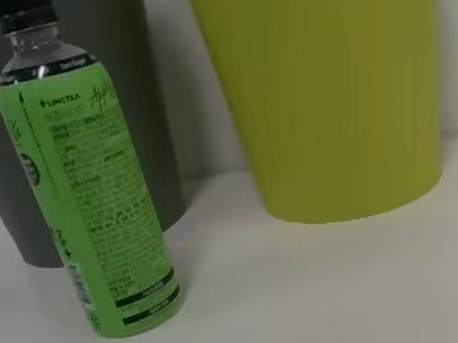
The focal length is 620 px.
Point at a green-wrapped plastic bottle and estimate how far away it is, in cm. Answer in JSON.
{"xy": [68, 126], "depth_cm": 33.1}
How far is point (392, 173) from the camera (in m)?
0.469
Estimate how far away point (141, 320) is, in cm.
38.5
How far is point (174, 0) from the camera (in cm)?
59.2
